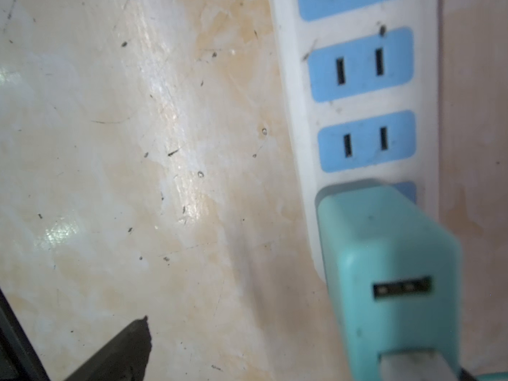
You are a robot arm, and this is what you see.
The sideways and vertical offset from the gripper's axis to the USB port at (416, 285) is 35 mm right and 45 mm up.
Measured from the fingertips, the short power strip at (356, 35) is 104 mm away.
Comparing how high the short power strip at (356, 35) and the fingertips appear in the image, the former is higher.
